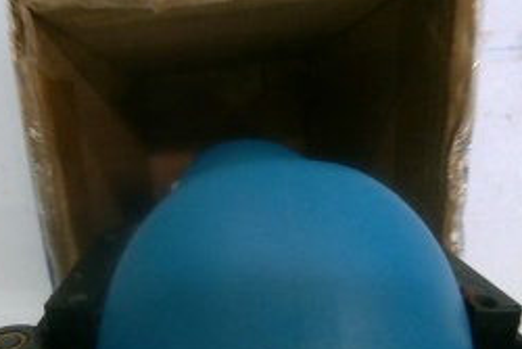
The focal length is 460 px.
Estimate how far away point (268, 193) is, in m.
0.073
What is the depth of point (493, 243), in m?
0.294
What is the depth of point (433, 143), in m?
0.114
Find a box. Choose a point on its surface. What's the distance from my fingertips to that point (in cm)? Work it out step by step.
Where the fingertips would meet: pixel (252, 258), depth ~ 11.4 cm
Box: pixel (241, 80), depth ~ 26.1 cm
Forward = object depth - fingertip depth = 26.1 - 11.4 = 14.7 cm
Right of the fingertips ~ 0.6 cm
Down from the fingertips ~ -9.3 cm
Total distance = sqrt(forward**2 + right**2 + down**2) = sqrt(14.7**2 + 0.6**2 + (-9.3)**2) = 17.4 cm
